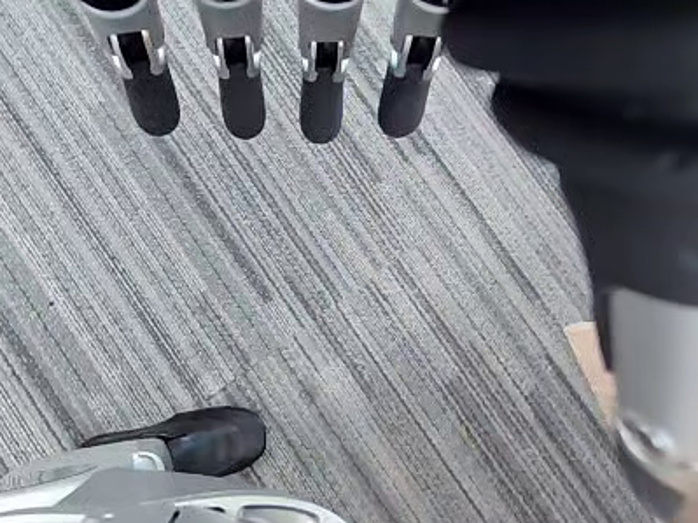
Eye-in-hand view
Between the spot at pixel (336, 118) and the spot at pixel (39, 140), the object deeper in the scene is the spot at pixel (39, 140).
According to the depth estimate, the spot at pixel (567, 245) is 74.1 centimetres from the camera.
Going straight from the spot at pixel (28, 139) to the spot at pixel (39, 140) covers 1.1 centimetres.
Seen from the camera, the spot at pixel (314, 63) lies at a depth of 15.2 centimetres.
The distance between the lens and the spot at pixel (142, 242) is 57.3 centimetres.
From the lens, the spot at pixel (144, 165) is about 58.4 centimetres away.
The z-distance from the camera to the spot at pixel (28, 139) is 55.0 centimetres.
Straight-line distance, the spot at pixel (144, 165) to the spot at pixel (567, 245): 55.5 centimetres.
